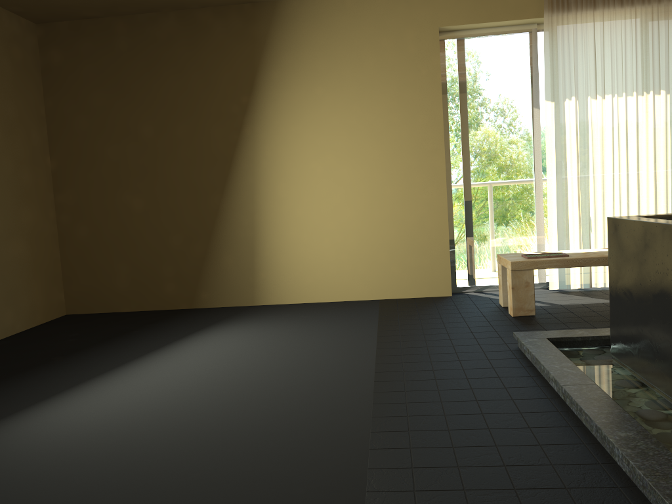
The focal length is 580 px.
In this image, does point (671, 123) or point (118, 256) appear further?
point (118, 256)

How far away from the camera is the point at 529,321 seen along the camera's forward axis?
398 centimetres

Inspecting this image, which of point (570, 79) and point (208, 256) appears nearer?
point (570, 79)

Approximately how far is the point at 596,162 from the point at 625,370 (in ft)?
8.40

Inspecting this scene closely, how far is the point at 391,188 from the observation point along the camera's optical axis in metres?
5.09

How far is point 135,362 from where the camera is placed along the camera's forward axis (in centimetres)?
359

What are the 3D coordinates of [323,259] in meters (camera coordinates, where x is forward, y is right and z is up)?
(5.20, -0.11, -0.15)

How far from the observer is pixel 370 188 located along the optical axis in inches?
201

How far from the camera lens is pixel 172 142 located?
17.1 ft

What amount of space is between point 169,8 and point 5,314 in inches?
114

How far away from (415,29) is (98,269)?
11.7 feet

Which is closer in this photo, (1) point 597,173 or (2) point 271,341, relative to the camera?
(2) point 271,341

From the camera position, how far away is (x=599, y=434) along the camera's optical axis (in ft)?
6.86

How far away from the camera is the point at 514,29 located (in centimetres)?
504

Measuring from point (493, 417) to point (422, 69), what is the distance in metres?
3.42

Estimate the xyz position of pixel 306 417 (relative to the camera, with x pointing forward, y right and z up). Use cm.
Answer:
(252, -13, -75)

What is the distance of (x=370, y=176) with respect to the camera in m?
5.10

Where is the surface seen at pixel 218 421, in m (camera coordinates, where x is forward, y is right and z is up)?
(2.53, -0.51, -0.78)

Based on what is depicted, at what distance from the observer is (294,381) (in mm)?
3017

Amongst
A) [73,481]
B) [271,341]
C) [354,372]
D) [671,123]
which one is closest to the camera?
[73,481]

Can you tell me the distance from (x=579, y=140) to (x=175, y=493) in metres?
4.28

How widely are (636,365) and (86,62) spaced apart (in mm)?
4945

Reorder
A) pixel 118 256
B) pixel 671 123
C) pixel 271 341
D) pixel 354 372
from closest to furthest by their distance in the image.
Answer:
pixel 354 372
pixel 271 341
pixel 671 123
pixel 118 256
